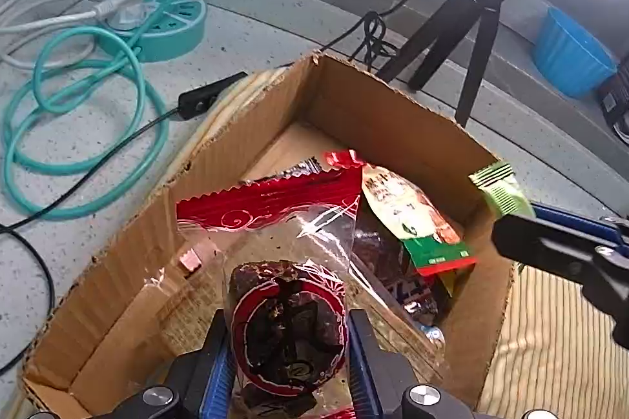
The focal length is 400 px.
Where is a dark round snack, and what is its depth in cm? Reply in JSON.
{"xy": [283, 293], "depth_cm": 9.8}
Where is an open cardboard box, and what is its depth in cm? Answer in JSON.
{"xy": [402, 112], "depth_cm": 25.2}
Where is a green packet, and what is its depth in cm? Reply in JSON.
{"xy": [499, 193], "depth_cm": 15.1}
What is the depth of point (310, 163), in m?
0.254
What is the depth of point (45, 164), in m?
0.255
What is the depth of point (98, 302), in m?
0.157
